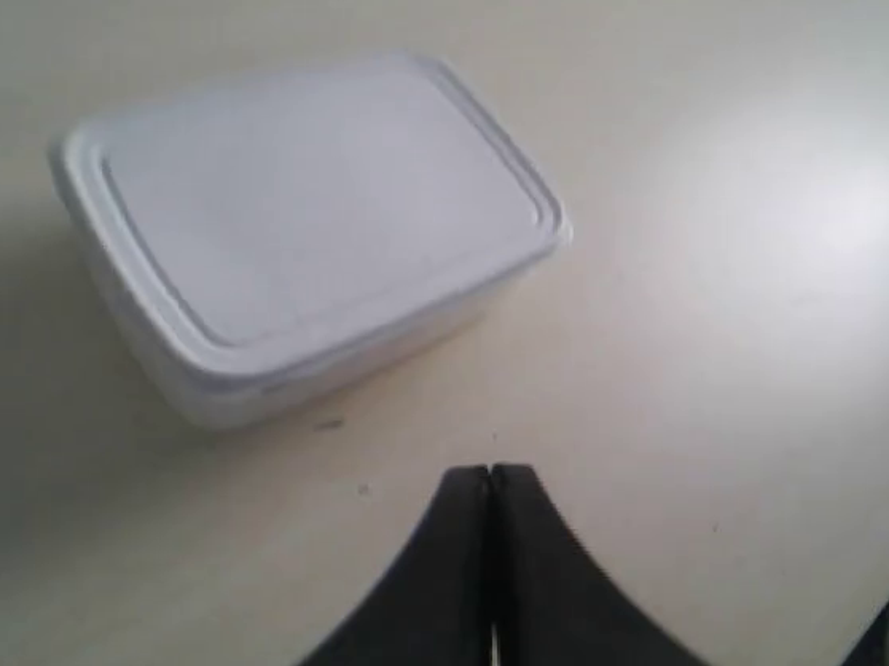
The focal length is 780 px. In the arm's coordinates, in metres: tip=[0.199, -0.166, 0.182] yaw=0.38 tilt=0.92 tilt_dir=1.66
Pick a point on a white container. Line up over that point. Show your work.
White container: pixel (303, 223)
Spot straight below the gripper: (289, 656)
Gap right in the image ≈ -0.021 m
Gap up in the image ≈ 0.149 m
Image right, in the arm's axes = (cos(yaw), sin(yaw)) = (cos(0.38), sin(0.38)) = (0.929, 0.371)
Image up, in the arm's axes = (-sin(yaw), cos(yaw)) = (-0.371, 0.929)
Move = gap right × image right + gap up × image up = -0.021 × (0.929, 0.371) + 0.149 × (-0.371, 0.929) = (-0.075, 0.131) m
Target = tip + move = (0.199, -0.166) + (-0.075, 0.131) = (0.124, -0.035) m
Length of the move = √((-0.075)² + 0.131²) = 0.151 m
Lined up already (within 0.02 m)? 0.151 ≥ 0.02, so no
